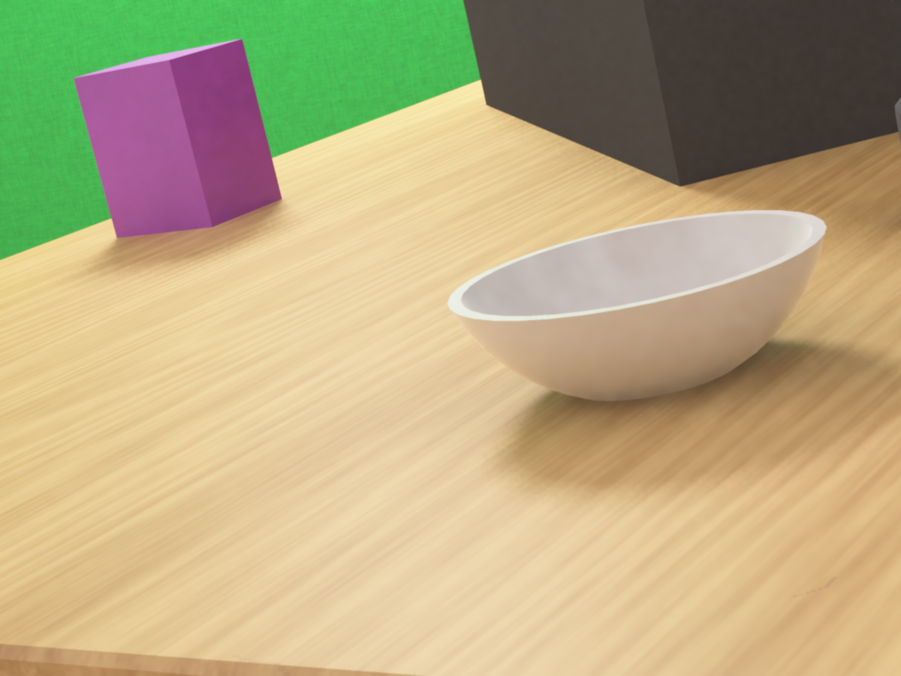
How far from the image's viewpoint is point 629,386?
38.9cm

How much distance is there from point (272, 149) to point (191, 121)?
232.5 cm

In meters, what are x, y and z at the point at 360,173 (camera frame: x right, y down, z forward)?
(-0.042, -0.077, 0.866)

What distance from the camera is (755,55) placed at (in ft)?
2.081

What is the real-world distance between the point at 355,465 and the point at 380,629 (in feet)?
0.322

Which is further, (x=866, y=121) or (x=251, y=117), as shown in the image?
(x=251, y=117)

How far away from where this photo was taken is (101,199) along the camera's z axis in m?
3.120

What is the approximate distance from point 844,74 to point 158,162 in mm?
314

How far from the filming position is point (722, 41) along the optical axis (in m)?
0.631

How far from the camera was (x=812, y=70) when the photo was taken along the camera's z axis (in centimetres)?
63.8

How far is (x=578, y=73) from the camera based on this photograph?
0.760 m

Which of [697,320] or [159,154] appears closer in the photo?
[697,320]

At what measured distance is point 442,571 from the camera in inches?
12.70

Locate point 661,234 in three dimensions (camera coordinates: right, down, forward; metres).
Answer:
(0.051, -0.025, 0.447)

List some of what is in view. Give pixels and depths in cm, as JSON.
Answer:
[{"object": "bowl", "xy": [649, 330], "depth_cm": 37.3}]

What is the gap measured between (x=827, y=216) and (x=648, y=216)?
0.077m

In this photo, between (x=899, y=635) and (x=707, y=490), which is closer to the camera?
(x=899, y=635)

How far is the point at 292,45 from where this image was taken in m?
3.062
